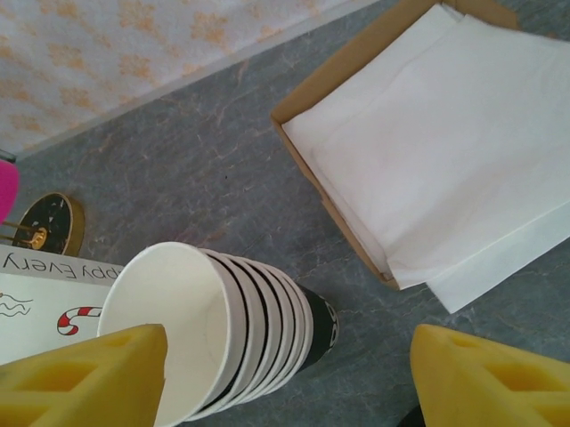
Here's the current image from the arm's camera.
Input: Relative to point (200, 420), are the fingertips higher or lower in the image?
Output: Higher.
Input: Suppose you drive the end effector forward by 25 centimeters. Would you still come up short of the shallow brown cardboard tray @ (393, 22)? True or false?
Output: True.
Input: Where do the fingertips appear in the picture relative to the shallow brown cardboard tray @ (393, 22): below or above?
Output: Below.
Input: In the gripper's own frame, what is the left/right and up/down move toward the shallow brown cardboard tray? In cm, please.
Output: 10.4 centimeters right, 9.1 centimeters up.
